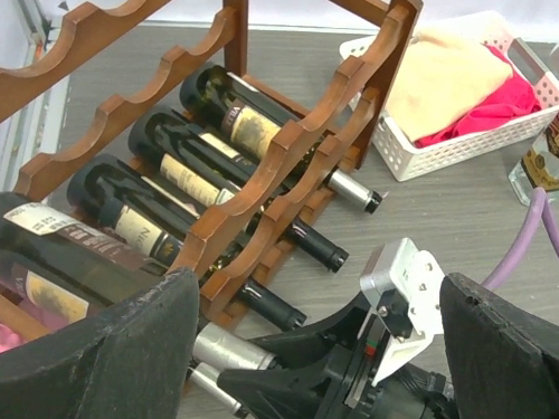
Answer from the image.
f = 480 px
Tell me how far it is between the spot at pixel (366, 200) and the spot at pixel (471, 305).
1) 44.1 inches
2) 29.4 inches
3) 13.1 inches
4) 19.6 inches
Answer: 4)
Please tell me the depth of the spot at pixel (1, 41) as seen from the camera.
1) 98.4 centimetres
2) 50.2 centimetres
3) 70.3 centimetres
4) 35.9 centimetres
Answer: 3)
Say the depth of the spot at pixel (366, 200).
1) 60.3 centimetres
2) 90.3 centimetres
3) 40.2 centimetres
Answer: 1)
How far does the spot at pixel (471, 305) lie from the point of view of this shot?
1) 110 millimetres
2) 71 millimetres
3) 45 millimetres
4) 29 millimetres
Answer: 1)
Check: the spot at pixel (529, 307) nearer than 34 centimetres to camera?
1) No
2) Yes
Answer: 1)
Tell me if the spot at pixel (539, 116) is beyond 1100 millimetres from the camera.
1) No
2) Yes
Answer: 1)
